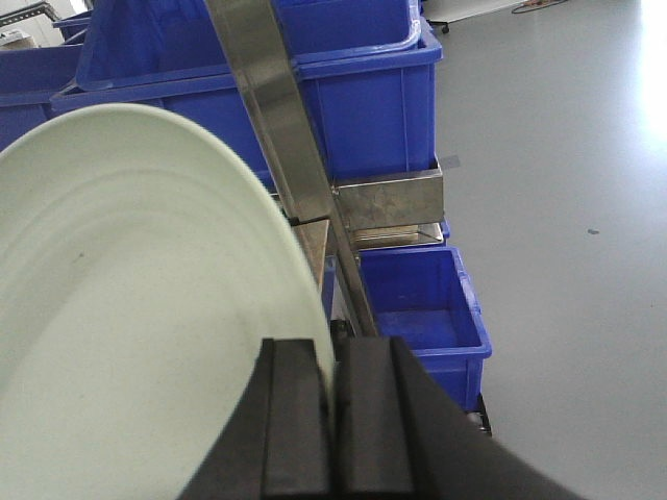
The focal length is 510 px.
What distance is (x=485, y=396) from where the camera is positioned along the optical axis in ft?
4.386

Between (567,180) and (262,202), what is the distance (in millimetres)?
2164

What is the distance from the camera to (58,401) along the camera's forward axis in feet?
0.555

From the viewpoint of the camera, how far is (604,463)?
3.660 ft

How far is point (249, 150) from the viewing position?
65.8 cm

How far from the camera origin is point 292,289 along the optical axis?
0.131 m

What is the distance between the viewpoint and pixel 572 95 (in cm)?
271.5

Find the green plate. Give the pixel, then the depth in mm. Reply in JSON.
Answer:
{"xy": [137, 314], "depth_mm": 164}

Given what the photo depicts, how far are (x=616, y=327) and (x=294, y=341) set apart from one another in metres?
1.527

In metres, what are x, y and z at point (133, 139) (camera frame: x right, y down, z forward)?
(-0.059, -0.028, 0.153)

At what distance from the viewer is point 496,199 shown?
6.875ft

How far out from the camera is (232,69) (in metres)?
0.542

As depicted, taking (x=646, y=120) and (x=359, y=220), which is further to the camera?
(x=646, y=120)

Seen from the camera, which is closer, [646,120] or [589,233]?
[589,233]

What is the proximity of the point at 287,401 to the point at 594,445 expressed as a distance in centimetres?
129.2

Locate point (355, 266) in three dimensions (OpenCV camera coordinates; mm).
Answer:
(29, 43, 669)

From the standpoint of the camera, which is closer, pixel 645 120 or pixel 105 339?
pixel 105 339

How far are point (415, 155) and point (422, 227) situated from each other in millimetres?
101
